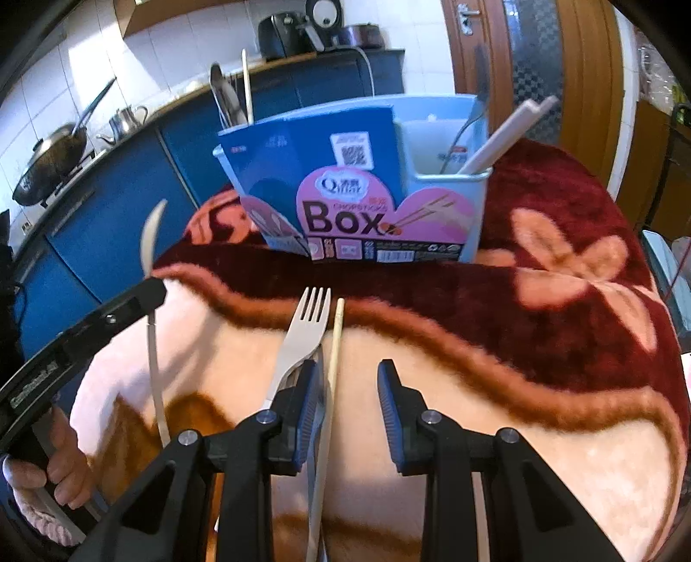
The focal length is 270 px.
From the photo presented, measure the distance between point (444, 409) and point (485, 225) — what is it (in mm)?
168

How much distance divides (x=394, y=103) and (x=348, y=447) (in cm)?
21.8

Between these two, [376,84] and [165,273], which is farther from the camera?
[376,84]

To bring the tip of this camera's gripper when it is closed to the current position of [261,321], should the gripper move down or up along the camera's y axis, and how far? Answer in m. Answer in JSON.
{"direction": "up", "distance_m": 0.021}

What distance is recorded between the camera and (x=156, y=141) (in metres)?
0.43

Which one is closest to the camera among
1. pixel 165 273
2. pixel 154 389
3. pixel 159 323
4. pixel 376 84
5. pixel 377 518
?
pixel 377 518

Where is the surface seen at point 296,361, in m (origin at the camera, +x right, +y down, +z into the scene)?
(-0.029, 0.036, 0.151)

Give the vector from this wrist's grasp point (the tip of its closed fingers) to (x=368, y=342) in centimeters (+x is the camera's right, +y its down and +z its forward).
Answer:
(1.2, -1.2, 2.3)

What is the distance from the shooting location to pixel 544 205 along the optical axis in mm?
196

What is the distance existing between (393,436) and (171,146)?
74.0cm

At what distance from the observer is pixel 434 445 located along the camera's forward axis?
2.65 inches

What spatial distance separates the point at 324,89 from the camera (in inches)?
29.26

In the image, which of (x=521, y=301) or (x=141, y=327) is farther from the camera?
(x=141, y=327)

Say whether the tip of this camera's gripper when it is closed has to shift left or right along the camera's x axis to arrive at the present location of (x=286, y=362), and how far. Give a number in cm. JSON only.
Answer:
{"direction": "left", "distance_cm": 3.7}

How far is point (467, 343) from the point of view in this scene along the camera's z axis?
0.451 ft

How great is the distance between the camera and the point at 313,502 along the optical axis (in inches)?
4.02

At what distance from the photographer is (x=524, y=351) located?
0.410ft

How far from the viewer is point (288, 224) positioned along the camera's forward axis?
0.18 metres

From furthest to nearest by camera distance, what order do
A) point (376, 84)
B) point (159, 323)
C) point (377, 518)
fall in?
point (376, 84)
point (159, 323)
point (377, 518)

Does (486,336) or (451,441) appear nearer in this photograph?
(451,441)

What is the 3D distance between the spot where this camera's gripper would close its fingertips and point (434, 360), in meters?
0.05

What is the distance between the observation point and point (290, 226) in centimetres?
18.0

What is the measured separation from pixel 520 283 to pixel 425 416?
12.9 cm

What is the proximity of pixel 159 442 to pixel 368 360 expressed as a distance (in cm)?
16.2

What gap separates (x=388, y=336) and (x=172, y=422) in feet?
0.53

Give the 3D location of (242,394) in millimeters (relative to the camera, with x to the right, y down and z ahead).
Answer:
(-65, 59, 150)

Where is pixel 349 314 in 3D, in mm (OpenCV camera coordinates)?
(2, 9, 167)
